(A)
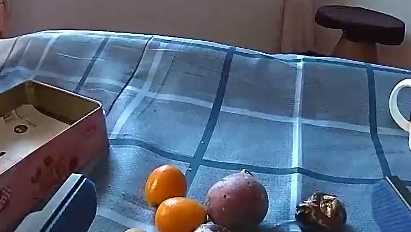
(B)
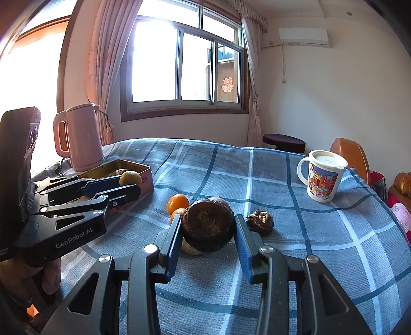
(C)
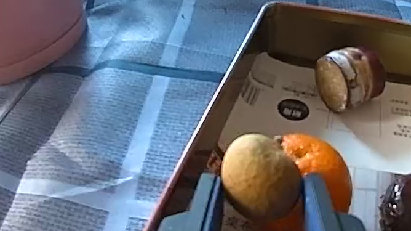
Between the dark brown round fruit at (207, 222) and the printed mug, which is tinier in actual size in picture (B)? the dark brown round fruit
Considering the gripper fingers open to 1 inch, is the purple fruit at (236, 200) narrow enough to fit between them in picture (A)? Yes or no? no
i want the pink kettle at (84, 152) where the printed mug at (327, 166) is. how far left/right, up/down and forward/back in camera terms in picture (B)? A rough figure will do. 26 inches to the right, 2 inches down and 7 inches back
